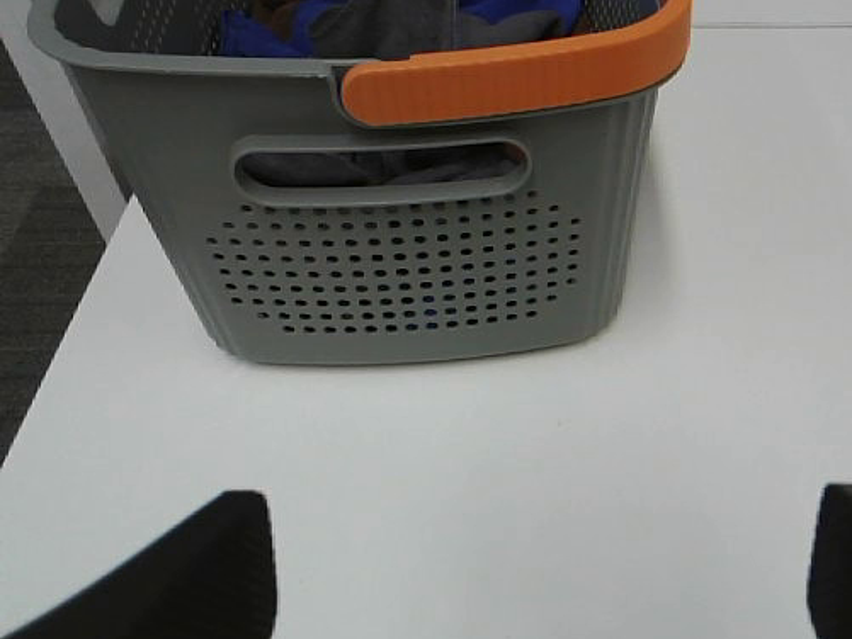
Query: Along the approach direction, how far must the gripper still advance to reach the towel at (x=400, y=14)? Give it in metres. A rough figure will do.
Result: approximately 0.38 metres
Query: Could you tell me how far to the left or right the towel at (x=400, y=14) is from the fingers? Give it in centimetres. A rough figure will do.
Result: left by 7 centimetres
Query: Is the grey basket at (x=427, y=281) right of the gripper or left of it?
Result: left
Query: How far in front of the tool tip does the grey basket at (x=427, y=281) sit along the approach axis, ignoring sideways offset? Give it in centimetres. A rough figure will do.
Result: approximately 28 centimetres
